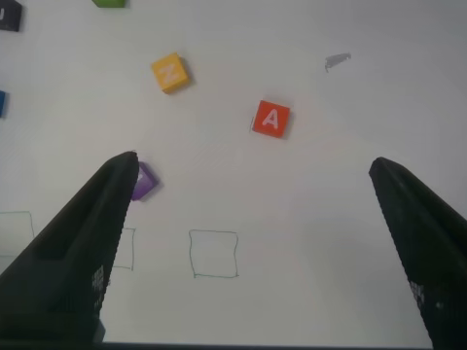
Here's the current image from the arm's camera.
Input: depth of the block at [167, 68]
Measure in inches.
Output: About 12.4 inches.
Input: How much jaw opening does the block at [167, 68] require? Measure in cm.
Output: roughly 2.9 centimeters
